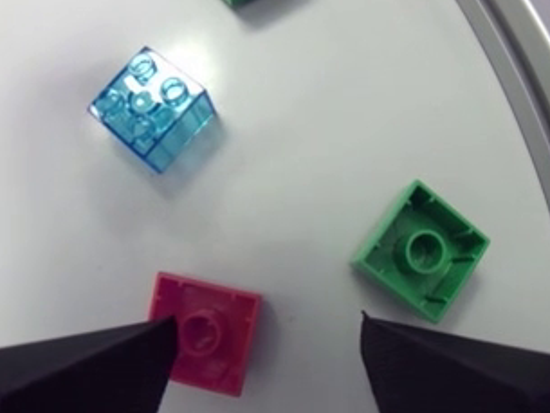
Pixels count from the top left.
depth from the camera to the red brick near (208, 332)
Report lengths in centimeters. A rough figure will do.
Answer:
About 12 centimeters.
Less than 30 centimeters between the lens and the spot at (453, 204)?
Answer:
Yes.
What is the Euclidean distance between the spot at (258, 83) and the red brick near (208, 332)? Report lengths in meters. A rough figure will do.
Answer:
About 0.09 meters.
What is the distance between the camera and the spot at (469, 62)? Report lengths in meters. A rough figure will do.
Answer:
About 0.15 meters.
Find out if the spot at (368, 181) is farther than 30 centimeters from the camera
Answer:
No.
